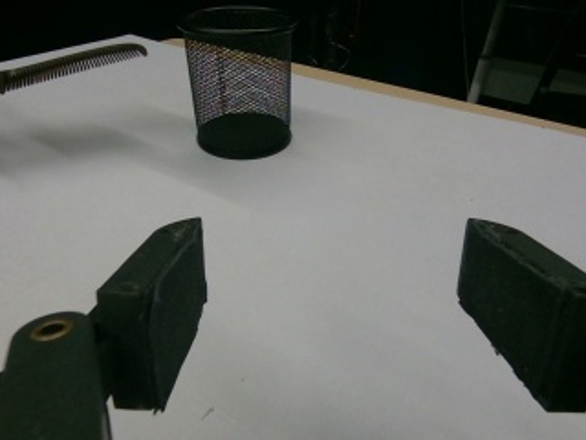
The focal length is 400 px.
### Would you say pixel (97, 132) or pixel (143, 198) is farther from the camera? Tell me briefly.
Pixel (97, 132) is more distant.

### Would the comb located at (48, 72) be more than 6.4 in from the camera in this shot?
Yep

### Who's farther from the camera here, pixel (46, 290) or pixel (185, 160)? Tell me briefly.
Farther: pixel (185, 160)

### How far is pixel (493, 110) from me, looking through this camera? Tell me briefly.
It's roughly 18.6 in from the lens.

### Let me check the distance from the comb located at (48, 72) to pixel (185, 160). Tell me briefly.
~4.8 in

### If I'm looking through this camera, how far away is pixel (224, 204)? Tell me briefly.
Pixel (224, 204) sits about 10.8 in away.

